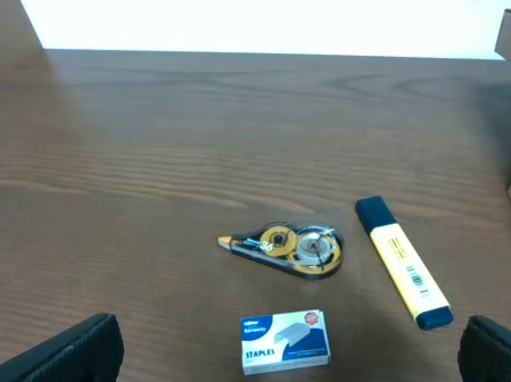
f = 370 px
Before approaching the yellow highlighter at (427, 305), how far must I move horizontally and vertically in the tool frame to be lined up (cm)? Right by 9.1 cm, down by 9.1 cm
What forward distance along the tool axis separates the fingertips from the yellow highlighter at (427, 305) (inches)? 4.5 in
